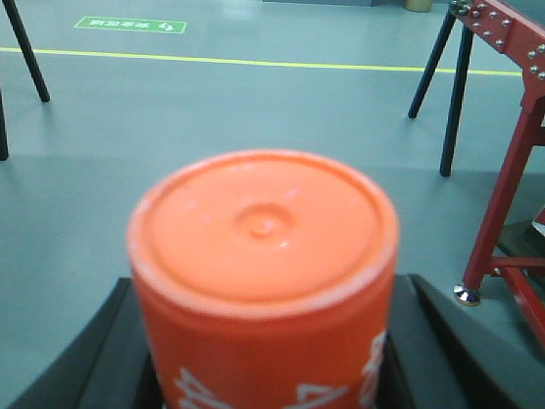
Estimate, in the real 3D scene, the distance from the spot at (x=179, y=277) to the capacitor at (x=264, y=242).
about 0.7in
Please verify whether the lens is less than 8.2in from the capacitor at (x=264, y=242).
yes
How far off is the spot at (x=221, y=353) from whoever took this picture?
about 3.5in
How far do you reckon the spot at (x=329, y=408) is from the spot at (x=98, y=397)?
about 1.7in
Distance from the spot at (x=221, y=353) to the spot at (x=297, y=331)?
about 0.6in
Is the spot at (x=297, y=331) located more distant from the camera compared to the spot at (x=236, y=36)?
no
